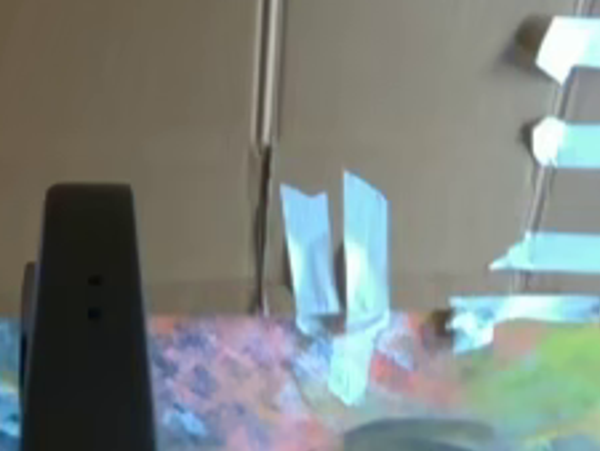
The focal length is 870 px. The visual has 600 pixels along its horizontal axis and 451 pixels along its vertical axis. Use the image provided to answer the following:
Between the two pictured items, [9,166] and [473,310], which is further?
[473,310]

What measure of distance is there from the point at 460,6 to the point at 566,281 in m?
0.380

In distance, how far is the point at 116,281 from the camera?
0.105m

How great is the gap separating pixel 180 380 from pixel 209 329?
0.087 metres

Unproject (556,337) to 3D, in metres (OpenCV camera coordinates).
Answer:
(0.309, 0.142, 1.185)

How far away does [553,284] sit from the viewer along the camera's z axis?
1135 mm

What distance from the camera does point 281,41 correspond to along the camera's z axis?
3.027ft

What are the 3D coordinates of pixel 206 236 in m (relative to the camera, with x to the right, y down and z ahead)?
(-0.110, 0.012, 1.013)

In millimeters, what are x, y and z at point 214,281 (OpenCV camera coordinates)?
(-104, 67, 1045)

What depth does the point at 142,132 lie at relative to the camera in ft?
3.081

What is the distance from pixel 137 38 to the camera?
35.03 inches

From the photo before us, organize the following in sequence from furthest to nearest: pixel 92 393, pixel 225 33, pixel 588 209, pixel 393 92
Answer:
1. pixel 588 209
2. pixel 393 92
3. pixel 225 33
4. pixel 92 393

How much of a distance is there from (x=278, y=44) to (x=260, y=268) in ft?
0.886

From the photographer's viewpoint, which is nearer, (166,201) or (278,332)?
(166,201)

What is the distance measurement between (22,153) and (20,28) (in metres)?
0.140

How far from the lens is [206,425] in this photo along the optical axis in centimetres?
116.0

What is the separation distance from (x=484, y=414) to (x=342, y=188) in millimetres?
409

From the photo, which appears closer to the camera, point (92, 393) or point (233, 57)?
point (92, 393)

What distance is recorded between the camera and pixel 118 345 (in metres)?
0.095

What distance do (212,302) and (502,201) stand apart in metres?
0.350

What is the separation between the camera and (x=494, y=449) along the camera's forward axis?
1259 mm

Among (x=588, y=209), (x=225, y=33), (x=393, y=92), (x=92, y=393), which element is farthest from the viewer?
(x=588, y=209)

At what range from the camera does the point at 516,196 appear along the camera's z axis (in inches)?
41.82
